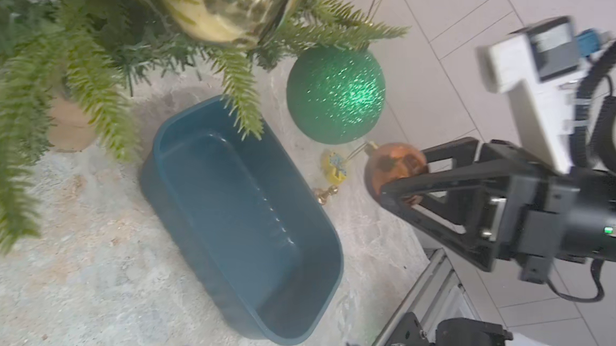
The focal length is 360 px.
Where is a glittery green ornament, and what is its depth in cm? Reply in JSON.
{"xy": [335, 81], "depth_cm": 18.9}
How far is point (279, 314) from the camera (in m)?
0.385
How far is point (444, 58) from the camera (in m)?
0.655
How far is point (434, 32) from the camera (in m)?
0.655
